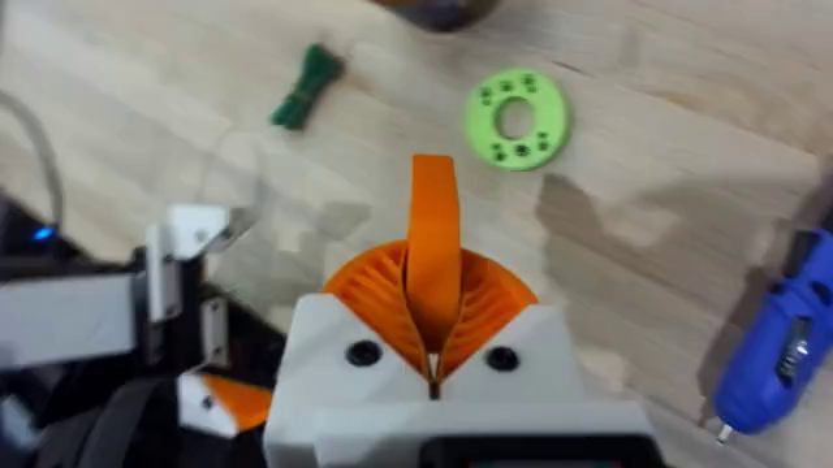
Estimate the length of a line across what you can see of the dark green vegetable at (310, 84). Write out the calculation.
True span ≈ 9.1 cm
Edge pixels: (287, 129), (329, 51)
Apparent span = √((329 − 287)² + (129 − 51)²) = 89 px
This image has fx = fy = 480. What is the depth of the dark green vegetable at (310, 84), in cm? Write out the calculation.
Depth = focal length × true span ÷ apparent span = 480 × 9.1 ÷ 89 = 49.1 cm
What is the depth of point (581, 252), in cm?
41.6
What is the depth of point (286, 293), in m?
0.536
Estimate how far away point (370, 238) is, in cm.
49.3
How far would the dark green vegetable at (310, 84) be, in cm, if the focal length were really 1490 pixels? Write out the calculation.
Depth = focal length × true span ÷ apparent span = 1490 × 9.1 ÷ 89 = 152.3 cm
